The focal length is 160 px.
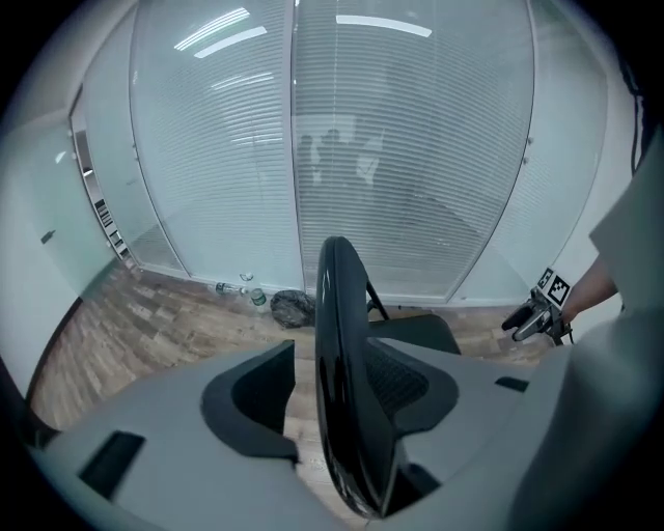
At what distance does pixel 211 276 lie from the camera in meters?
1.15

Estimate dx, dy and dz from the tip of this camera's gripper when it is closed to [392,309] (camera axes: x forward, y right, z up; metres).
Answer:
(0.970, 0.435, -0.280)

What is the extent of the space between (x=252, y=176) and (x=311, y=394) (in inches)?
44.69

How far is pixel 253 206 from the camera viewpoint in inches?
29.43

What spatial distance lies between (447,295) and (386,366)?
1.33m

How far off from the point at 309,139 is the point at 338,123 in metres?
0.13

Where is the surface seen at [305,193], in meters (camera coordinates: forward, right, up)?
(0.692, -0.124, 0.331)

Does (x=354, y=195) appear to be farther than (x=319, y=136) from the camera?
Yes

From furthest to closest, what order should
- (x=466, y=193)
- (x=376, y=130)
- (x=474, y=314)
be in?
(x=474, y=314)
(x=466, y=193)
(x=376, y=130)

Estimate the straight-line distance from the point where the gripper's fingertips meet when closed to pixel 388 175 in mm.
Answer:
706

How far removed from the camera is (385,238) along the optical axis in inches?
31.79

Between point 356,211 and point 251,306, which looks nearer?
point 356,211

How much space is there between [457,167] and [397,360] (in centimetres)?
85.6

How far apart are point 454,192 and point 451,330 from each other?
94.0 centimetres

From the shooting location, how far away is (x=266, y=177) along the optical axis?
65.0 centimetres

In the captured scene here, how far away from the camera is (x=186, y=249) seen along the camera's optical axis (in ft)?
3.23

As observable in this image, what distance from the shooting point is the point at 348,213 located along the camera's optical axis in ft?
2.43

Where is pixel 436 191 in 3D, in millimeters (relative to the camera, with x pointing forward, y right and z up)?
(618, 488, 342)

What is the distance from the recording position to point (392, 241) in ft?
2.67

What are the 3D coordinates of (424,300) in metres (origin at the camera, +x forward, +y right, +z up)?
(1.074, 0.703, -0.275)

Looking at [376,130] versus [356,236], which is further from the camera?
[356,236]

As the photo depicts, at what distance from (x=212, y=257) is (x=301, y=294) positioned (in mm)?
730

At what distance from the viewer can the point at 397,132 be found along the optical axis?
0.49 metres

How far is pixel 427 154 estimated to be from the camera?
52.1 cm

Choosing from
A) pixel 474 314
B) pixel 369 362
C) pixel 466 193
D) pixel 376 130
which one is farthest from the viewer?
pixel 474 314

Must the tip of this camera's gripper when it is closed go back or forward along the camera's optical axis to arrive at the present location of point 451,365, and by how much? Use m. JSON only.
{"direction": "back", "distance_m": 0.063}

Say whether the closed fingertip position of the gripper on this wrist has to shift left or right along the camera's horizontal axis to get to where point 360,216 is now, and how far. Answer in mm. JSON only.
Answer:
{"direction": "right", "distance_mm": 131}
